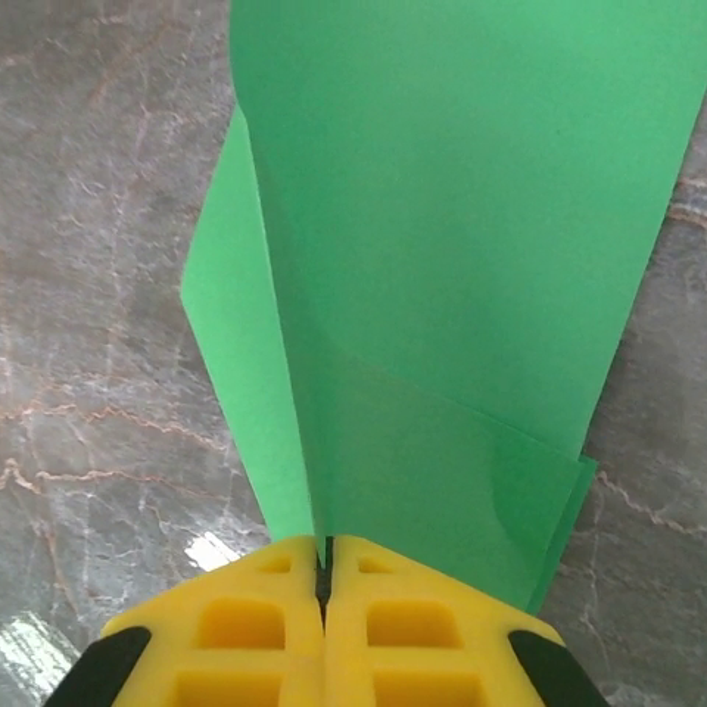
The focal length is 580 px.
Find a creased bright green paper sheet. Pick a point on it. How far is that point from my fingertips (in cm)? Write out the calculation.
Where the fingertips would meet: at (332, 565), depth ~ 9.3 cm
Creased bright green paper sheet: at (436, 202), depth ~ 11.3 cm
Ahead = object depth - fingertip depth = 11.3 - 9.3 = 2.0 cm
Right of the fingertips ~ 2.1 cm
Down from the fingertips ~ -6.4 cm
Straight-line distance = sqrt(ahead**2 + right**2 + down**2) = sqrt(2.0**2 + 2.1**2 + (-6.4)**2) = 7.0 cm
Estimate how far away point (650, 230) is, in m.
0.10
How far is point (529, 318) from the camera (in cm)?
10.4
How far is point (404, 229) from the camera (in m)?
0.12
